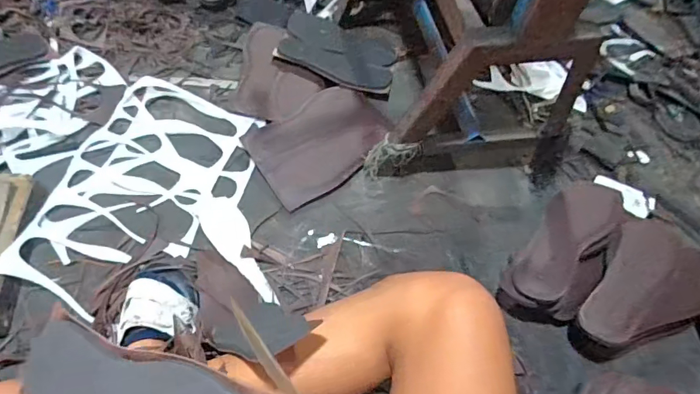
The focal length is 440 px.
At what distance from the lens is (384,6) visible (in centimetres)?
104.5

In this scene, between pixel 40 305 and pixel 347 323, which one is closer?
pixel 347 323

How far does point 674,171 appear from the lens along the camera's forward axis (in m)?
0.986

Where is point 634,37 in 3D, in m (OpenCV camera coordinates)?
(0.640, -0.360, 1.144)

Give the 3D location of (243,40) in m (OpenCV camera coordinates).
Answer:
(-0.232, -0.334, 0.951)

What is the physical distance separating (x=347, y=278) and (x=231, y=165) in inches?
11.24

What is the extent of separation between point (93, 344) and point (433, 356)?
0.284 metres

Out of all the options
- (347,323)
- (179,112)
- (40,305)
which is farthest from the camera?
(179,112)

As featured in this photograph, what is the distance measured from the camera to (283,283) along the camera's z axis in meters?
0.665

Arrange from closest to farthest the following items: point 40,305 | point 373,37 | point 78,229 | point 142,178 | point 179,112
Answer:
point 40,305 < point 78,229 < point 142,178 < point 179,112 < point 373,37

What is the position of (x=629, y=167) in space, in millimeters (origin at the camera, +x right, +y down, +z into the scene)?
(534, -53, 955)

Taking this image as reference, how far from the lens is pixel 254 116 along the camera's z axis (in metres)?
0.833

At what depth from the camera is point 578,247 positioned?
0.721 meters

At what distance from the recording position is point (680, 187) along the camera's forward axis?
94.9 cm

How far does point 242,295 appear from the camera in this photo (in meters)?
0.629

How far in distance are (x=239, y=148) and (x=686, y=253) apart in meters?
0.728

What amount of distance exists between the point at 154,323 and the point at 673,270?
758 mm

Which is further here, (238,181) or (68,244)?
(238,181)

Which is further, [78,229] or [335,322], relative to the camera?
[78,229]

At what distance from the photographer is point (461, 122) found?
31.70 inches

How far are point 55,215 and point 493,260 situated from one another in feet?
2.340

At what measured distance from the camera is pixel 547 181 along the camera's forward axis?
2.858 ft

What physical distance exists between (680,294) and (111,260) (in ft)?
2.836
